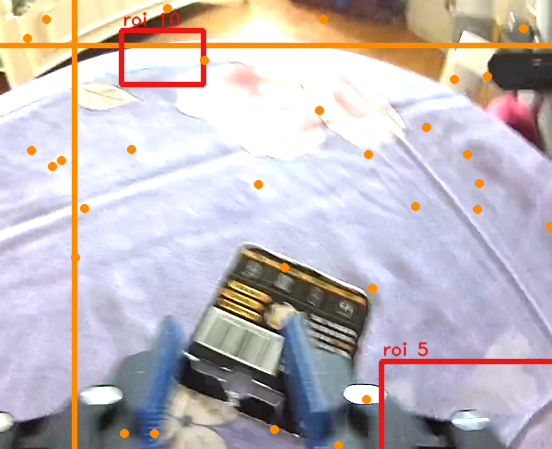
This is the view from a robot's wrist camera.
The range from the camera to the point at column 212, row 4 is two hundred fourteen centimetres.
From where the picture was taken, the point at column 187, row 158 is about nineteen centimetres away.
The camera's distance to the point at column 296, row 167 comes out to nineteen centimetres.
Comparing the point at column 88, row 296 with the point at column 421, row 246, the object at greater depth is the point at column 421, row 246.
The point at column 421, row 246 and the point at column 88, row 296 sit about fifteen centimetres from each other.
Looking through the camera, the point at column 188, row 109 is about twenty-two centimetres away.
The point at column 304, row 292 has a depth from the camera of thirteen centimetres.
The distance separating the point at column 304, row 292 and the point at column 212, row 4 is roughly two hundred fifty-seven centimetres.
